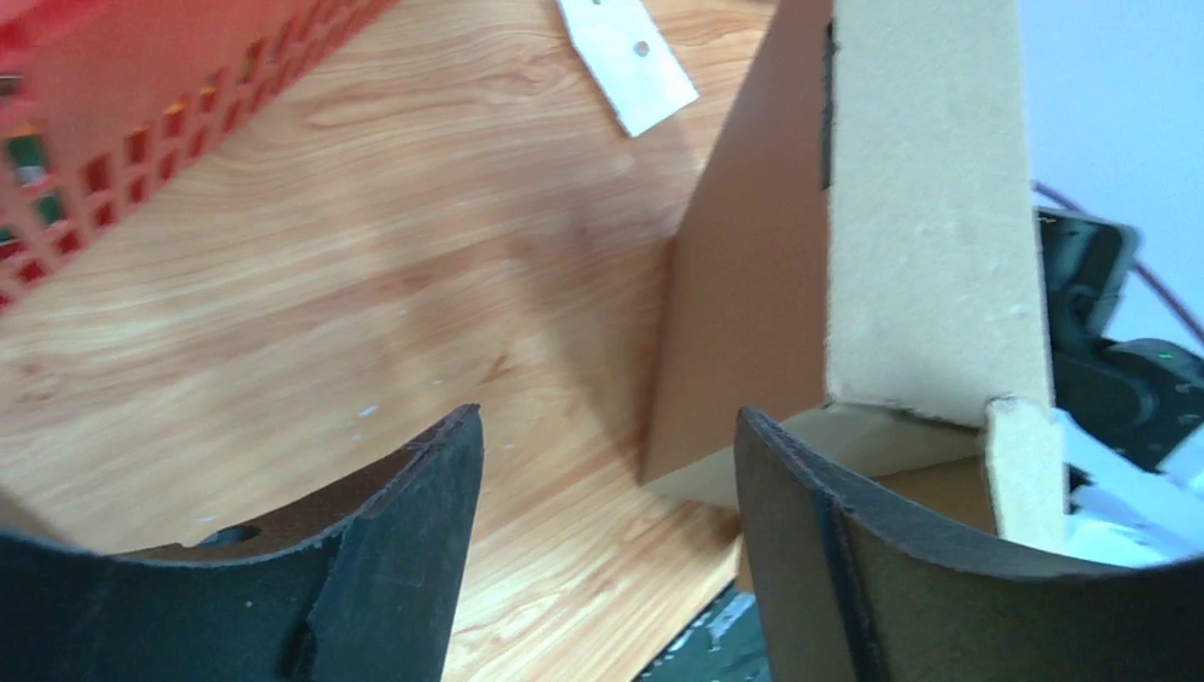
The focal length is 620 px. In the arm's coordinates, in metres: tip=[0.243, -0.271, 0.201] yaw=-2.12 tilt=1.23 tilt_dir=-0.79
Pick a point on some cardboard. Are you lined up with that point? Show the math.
Cardboard: at (855, 318)
Spot straight below the gripper: (385, 463)
Error right in the picture ≈ 0.065 m
Error up in the picture ≈ 0.030 m
Picture right, in the arm's axes = (cos(yaw), sin(yaw)) = (cos(-2.12), sin(-2.12)) = (-0.522, -0.853)
Picture up, in the arm's axes = (-sin(yaw), cos(yaw)) = (0.853, -0.522)
Move = error right × picture right + error up × picture up = 0.065 × (-0.522, -0.853) + 0.030 × (0.853, -0.522) = (-0.008, -0.071) m
New position = tip + move = (0.243, -0.271) + (-0.008, -0.071) = (0.235, -0.342) m
Distance to move = √((-0.008)² + (-0.071)²) = 0.071 m
Lined up (within 0.02 m)? 0.071 ≥ 0.02, so no
